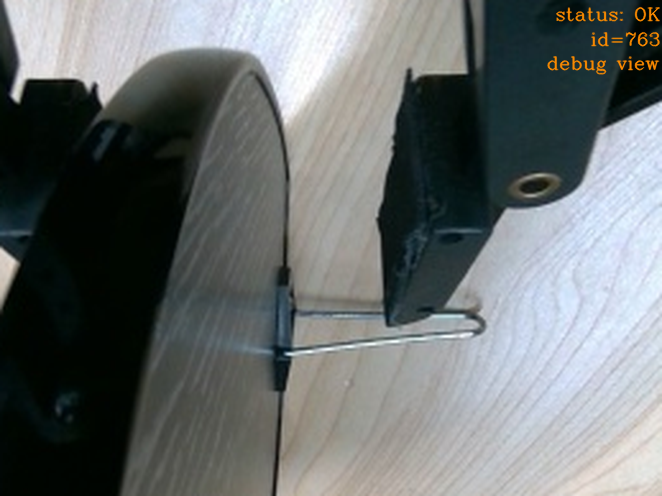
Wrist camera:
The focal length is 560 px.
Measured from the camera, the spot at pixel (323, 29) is 17 centimetres away.
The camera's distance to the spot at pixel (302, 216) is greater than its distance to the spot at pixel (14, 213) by 13 centimetres.
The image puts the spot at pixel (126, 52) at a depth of 19 centimetres.
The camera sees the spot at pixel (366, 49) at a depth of 17 centimetres.
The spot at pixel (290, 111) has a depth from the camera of 18 centimetres.
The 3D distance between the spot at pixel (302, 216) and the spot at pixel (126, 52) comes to 8 centimetres.
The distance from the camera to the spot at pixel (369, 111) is 18 centimetres.
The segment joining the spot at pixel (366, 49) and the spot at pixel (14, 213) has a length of 13 centimetres.
